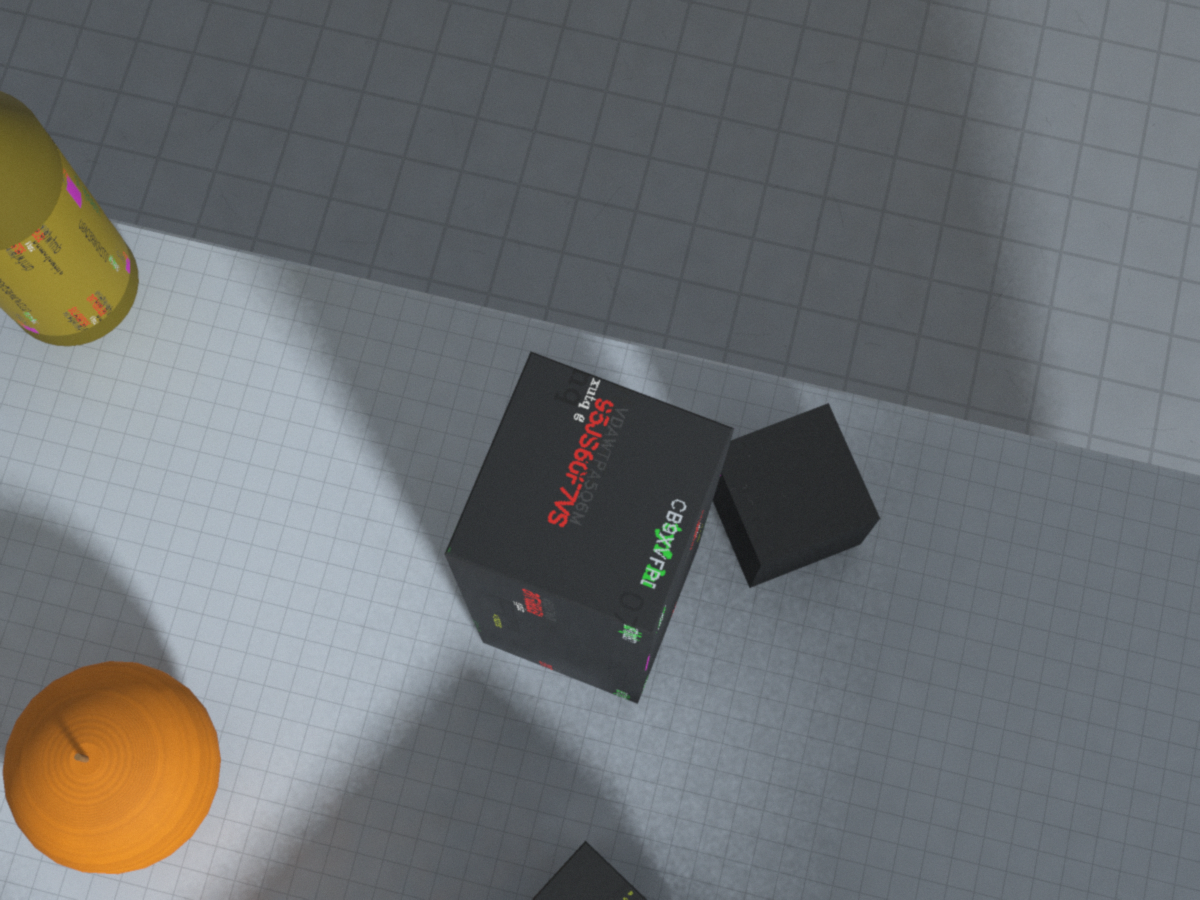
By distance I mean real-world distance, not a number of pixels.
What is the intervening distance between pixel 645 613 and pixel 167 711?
0.219 m

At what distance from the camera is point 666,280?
1464 millimetres

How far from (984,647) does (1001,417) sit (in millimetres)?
753

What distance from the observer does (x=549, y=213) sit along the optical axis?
1479 mm

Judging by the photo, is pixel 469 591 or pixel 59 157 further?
pixel 59 157

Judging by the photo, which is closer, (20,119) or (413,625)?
(20,119)

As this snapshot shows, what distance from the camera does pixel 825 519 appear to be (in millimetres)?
672

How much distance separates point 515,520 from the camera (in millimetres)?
528

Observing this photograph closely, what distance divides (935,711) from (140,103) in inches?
41.54

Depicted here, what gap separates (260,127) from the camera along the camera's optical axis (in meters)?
1.499

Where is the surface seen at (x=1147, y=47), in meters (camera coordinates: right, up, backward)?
(0.492, 0.361, -1.522)

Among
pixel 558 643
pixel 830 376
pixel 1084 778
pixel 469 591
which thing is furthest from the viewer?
pixel 830 376

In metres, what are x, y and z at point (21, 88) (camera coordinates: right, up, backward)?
(-0.514, 0.322, -1.507)

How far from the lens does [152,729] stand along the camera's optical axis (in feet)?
2.075

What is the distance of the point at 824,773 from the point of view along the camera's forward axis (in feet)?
2.286

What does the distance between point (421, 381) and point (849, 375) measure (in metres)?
0.762

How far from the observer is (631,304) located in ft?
4.783
